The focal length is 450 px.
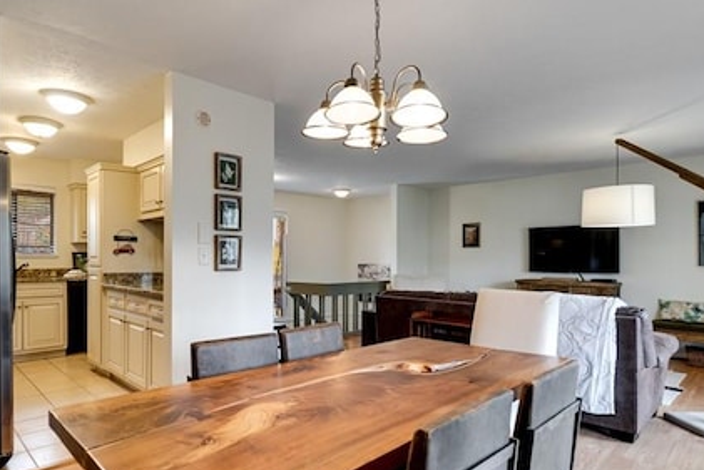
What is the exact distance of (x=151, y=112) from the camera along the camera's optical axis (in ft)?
12.4

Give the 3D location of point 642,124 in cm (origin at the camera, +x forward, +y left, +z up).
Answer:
(440, -261, 98)

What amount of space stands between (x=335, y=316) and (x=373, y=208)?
13.4ft

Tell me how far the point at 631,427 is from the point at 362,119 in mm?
2642

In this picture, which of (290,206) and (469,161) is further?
(290,206)

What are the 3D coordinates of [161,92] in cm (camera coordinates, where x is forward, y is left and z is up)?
(335, 144, 105)

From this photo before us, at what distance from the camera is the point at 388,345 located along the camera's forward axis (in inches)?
90.0

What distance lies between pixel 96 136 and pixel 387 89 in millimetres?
2990

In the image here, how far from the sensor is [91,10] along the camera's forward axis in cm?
225

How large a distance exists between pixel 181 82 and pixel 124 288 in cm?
193

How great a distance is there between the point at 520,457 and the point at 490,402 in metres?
0.34

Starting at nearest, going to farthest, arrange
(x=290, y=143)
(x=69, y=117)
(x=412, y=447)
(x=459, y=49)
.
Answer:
(x=412, y=447) < (x=459, y=49) < (x=69, y=117) < (x=290, y=143)

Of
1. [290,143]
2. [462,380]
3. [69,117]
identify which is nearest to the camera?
[462,380]

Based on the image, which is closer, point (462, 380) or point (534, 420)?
point (534, 420)

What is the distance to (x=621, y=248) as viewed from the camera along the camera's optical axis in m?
6.07

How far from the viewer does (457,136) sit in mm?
4672

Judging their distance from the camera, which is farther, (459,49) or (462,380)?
(459,49)

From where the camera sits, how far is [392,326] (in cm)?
416

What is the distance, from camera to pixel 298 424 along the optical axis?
1176 mm

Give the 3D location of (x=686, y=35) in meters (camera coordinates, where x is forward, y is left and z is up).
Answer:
(2.72, -1.82, 1.08)

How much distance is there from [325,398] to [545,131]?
401 cm

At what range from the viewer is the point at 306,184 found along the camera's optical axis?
24.3ft

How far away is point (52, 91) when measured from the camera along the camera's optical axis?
3184 mm
